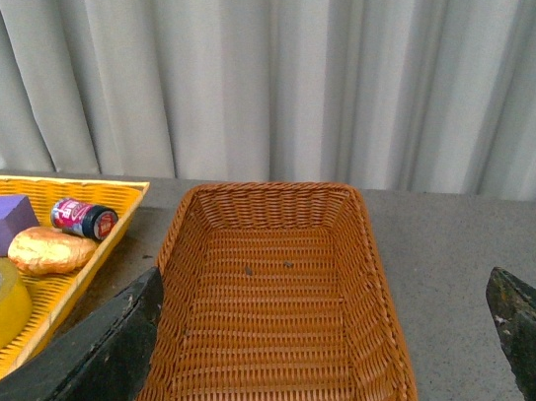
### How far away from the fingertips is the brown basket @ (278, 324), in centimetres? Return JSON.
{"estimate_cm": 33.8}

